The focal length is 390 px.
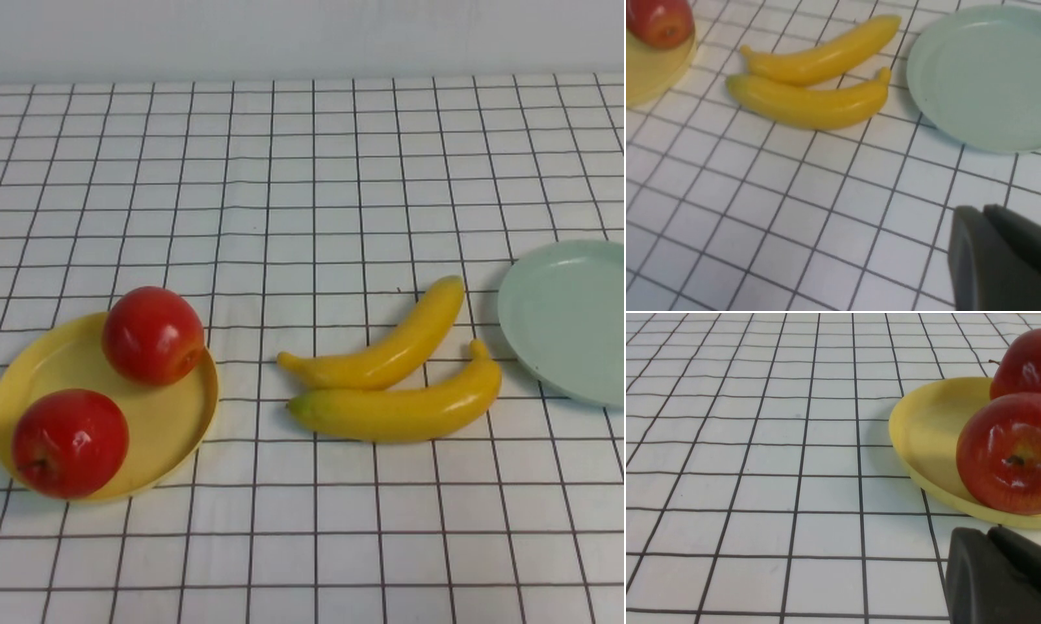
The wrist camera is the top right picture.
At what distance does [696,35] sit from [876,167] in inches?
11.46

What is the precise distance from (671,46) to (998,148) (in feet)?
1.26

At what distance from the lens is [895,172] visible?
381 millimetres

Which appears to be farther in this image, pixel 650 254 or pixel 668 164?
pixel 668 164

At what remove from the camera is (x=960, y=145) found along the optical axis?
383 millimetres

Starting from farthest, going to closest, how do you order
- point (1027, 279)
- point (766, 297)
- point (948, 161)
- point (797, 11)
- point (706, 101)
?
point (797, 11)
point (706, 101)
point (948, 161)
point (766, 297)
point (1027, 279)

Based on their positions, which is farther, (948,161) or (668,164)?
(668,164)

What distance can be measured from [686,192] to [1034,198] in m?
0.33

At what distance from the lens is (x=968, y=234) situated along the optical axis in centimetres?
9.7

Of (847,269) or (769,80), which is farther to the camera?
(769,80)

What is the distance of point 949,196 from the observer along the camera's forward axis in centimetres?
36.3

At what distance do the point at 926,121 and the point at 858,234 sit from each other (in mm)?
135

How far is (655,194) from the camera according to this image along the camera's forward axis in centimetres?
41.3

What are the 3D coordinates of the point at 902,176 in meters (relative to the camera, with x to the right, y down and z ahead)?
(0.068, 0.012, 0.378)

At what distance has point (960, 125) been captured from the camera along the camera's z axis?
15.29 inches

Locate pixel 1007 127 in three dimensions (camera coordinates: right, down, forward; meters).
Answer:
(0.169, -0.035, 0.380)

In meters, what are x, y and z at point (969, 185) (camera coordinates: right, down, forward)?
(0.127, 0.020, 0.364)

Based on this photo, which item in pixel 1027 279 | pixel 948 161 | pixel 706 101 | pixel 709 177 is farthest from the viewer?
pixel 706 101

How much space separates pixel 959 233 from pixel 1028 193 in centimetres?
29.0

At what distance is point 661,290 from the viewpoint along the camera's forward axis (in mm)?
365

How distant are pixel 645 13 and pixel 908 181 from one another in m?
0.34

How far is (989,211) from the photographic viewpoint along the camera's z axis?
112 mm

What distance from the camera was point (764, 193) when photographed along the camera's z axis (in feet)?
1.28
